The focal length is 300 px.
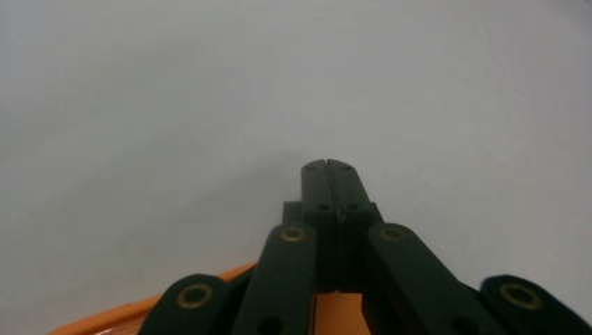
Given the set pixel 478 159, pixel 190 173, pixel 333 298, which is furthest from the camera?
pixel 478 159

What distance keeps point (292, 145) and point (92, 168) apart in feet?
0.243

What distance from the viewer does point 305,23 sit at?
155 millimetres

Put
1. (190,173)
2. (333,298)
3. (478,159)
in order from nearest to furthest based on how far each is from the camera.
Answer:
(333,298) < (190,173) < (478,159)

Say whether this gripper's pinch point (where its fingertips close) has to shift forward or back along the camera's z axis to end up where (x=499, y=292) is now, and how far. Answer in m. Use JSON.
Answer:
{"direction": "back", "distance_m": 0.064}

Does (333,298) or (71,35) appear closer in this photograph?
(333,298)

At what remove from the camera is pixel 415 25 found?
6.75 inches

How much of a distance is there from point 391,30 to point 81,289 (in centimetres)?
18.0

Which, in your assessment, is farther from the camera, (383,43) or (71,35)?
(383,43)

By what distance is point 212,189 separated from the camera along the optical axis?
0.113 m

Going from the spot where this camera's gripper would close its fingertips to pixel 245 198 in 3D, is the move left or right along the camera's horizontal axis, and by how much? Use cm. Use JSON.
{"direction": "left", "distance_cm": 2.9}

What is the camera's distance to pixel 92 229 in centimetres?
10.0

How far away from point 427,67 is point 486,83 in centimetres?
3.5

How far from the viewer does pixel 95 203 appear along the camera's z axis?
103 mm

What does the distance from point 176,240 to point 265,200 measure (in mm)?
34

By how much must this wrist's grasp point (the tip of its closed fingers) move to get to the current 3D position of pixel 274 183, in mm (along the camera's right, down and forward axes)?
(-18, -1, 5)

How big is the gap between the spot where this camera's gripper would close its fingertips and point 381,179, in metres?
0.031

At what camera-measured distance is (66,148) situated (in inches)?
4.27

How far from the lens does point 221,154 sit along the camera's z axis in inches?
4.68

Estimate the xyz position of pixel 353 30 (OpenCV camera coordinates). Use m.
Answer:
(0.030, -0.073, 0.160)

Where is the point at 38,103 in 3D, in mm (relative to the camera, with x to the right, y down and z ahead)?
(-97, -24, 112)

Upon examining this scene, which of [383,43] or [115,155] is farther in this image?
[383,43]

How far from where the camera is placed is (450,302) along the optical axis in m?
0.046

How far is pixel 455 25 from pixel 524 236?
124 mm

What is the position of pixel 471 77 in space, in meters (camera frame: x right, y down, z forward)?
(0.095, -0.049, 0.164)

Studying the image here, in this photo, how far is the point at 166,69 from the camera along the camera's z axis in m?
0.129

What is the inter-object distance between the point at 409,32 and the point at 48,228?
18.6 cm
